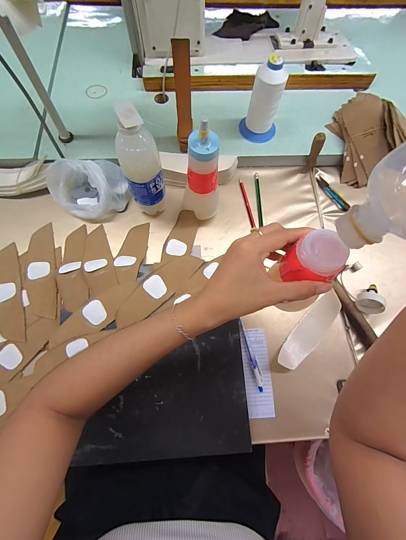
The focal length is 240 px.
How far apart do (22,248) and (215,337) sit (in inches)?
15.95

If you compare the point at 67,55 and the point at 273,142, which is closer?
the point at 273,142

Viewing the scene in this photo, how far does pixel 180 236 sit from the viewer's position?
18.94 inches

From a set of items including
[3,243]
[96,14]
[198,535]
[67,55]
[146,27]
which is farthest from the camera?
[96,14]

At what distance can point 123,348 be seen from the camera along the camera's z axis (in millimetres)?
253

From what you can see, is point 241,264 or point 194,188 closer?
point 241,264

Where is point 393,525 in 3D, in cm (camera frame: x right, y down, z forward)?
(15.5, 20.8, 19.5)

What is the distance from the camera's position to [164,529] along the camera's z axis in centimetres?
24.2

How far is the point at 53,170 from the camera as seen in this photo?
0.458 metres

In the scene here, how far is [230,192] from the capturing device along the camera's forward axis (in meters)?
0.516

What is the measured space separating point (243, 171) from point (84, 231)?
0.362 meters

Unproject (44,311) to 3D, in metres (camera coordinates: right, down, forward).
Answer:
(-0.281, 0.074, 0.424)

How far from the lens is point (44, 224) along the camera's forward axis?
0.479 meters

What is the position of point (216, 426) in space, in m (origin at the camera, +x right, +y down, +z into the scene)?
(0.021, 0.238, 0.363)

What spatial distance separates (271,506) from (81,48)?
3.537ft

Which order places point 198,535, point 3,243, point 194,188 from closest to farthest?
1. point 198,535
2. point 194,188
3. point 3,243

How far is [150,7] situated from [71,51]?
0.243 meters

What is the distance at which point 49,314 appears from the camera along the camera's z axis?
422 mm

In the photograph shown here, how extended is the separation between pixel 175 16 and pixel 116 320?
605 mm

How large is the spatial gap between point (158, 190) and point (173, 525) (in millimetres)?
450

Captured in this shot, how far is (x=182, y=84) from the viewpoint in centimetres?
37.8

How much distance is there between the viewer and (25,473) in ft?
0.647
